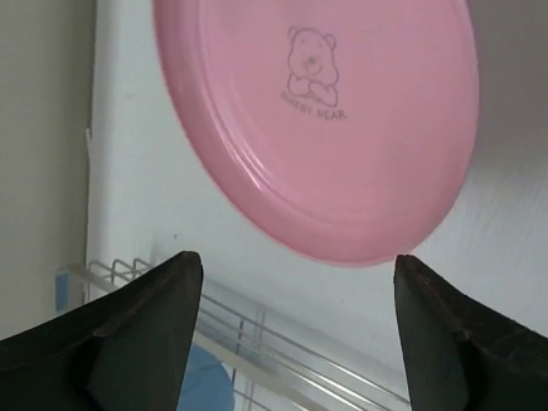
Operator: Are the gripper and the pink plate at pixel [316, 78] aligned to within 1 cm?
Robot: no
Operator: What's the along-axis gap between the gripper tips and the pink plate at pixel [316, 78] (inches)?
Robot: 5 in
